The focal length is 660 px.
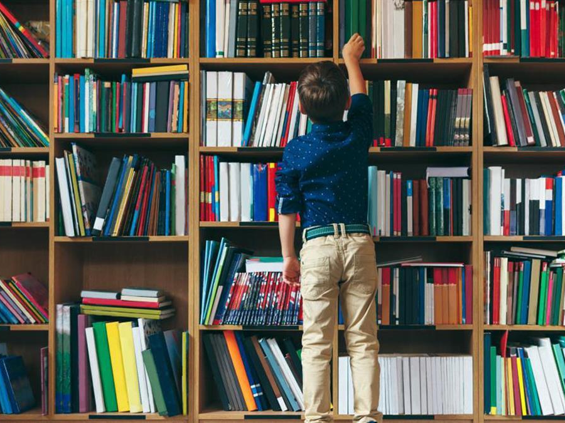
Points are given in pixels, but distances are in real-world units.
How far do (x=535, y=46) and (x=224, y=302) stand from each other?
1.75 m

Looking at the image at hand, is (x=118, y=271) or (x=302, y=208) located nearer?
(x=302, y=208)

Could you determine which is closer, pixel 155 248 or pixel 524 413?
pixel 524 413

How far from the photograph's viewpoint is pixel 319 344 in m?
2.28

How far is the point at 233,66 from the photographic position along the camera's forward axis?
117 inches

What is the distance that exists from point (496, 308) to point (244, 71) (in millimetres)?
1541

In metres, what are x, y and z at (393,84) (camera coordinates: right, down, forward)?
(0.48, -0.55, 2.83)

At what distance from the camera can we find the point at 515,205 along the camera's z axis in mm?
2790

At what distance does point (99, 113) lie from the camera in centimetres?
293

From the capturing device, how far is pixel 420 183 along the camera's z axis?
9.22 feet

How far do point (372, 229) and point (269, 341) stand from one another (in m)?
0.66

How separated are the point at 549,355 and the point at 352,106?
53.3 inches

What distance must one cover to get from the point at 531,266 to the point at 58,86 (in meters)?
2.19

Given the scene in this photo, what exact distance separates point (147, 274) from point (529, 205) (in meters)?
1.81

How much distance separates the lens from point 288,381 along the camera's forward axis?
9.25 feet

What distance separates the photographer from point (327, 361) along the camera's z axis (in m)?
2.28

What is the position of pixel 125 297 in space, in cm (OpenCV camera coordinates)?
(-70, 39, 297)

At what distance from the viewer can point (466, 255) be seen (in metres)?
2.91

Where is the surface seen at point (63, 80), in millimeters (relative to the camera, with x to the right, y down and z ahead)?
(-959, -575, 2931)

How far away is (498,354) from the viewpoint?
2.79 m

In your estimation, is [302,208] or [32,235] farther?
[32,235]
